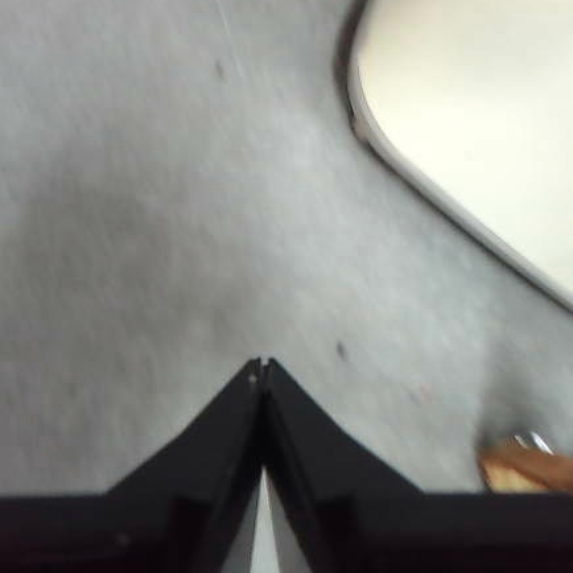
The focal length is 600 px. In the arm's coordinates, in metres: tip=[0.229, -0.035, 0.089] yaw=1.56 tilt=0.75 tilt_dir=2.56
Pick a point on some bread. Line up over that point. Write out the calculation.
Bread: pixel (569, 478)
Going straight down, the gripper lands at: (158, 391)
Gap right in the picture ≈ 0.146 m
Gap up in the picture ≈ -0.031 m
Picture right, in the arm's axes = (cos(yaw), sin(yaw)) = (cos(1.56), sin(1.56)) = (0.011, 1.000)
Picture up, in the arm's axes = (-sin(yaw), cos(yaw)) = (-1.000, 0.011)
Move = gap right * picture right + gap up * picture up = 0.146 * (0.011, 1.000) + (-0.031) * (-1.000, 0.011) = (0.033, 0.146) m
Goal = tip + move = (0.229, -0.035) + (0.033, 0.146) = (0.262, 0.111) m
Distance to move = sqrt(0.033^2 + 0.146^2) = 0.150 m
Lined up to begin with (within 0.02 m)? 0.150 >= 0.02, so no
